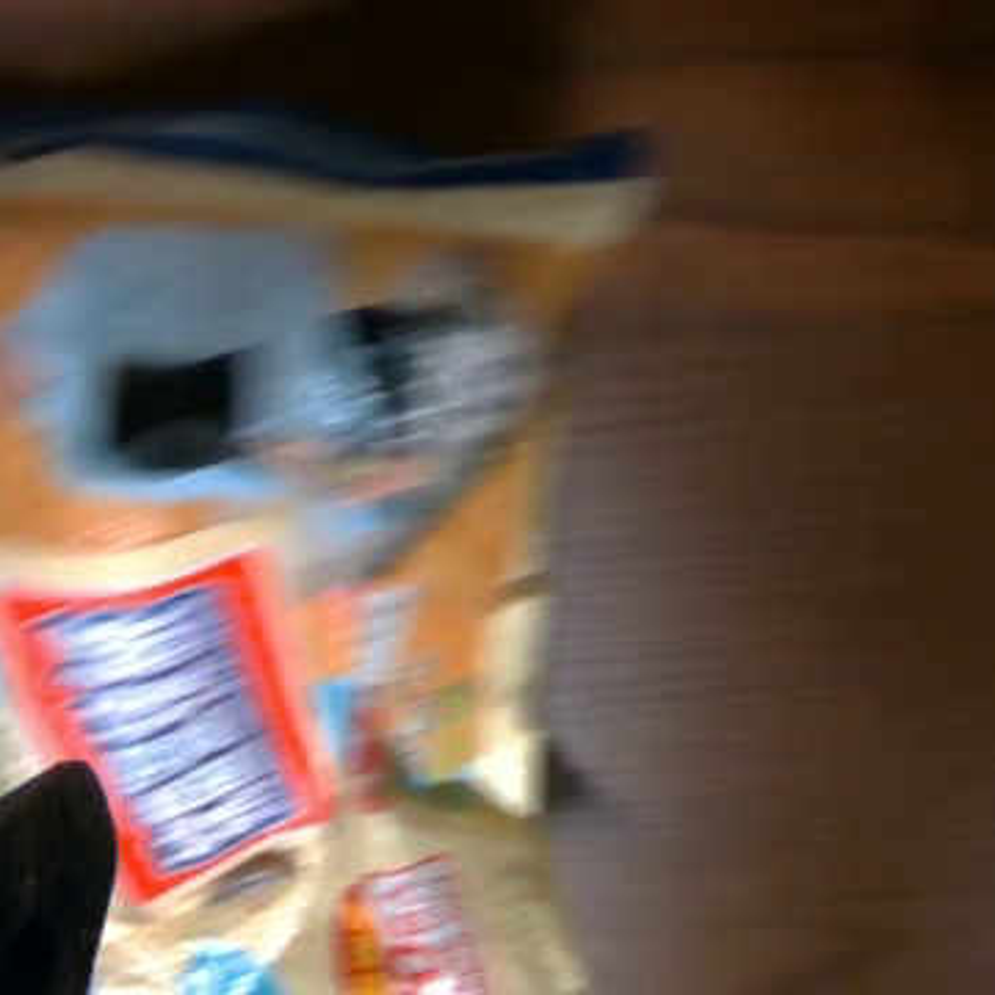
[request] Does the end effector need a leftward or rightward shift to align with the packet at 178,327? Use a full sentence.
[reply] The side of the gripper that the packet at 178,327 is on is the left.
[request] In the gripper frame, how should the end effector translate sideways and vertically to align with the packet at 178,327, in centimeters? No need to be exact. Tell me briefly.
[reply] It's 6 cm to the left and 4 cm up.
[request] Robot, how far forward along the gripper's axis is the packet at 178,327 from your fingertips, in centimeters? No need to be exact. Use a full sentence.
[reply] The along-axis distance from the fingertips to the packet at 178,327 works out to 6 cm.
